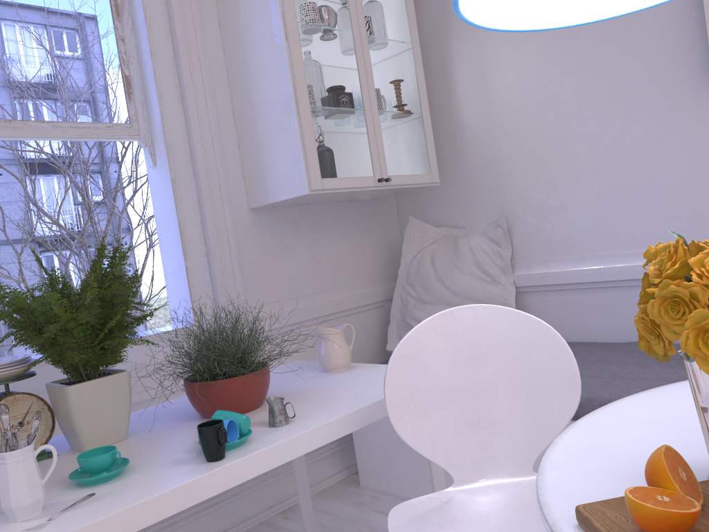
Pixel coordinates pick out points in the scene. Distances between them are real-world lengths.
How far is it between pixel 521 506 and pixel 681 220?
4.84 feet

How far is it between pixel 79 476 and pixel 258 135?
153 cm

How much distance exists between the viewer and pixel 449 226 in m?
3.02

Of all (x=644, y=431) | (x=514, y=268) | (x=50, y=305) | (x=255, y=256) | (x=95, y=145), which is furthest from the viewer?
(x=95, y=145)

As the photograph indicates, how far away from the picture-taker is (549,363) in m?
1.39

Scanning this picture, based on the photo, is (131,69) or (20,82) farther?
(131,69)

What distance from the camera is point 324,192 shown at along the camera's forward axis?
7.75 ft

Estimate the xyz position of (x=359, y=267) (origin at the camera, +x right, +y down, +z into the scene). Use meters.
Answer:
(0.03, 0.01, 3.01)

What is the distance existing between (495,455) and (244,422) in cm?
58

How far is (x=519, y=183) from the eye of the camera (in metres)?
2.73

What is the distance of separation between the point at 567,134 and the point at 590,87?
199 mm

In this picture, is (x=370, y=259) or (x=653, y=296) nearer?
(x=653, y=296)

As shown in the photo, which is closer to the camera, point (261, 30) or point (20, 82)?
point (20, 82)

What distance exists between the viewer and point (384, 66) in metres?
2.65

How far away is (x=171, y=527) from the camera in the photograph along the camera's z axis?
2208 millimetres

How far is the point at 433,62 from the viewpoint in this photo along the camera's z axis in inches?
117

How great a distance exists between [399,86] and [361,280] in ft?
3.06

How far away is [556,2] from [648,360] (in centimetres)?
132

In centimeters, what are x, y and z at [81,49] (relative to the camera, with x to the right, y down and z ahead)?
(-102, -80, 228)

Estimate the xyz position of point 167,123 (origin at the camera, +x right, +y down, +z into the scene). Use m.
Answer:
(-0.72, -0.55, 2.38)

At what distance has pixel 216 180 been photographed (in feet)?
8.10

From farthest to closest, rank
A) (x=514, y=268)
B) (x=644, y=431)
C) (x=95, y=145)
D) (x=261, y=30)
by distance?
1. (x=95, y=145)
2. (x=514, y=268)
3. (x=261, y=30)
4. (x=644, y=431)

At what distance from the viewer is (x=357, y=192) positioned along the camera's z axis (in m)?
2.57
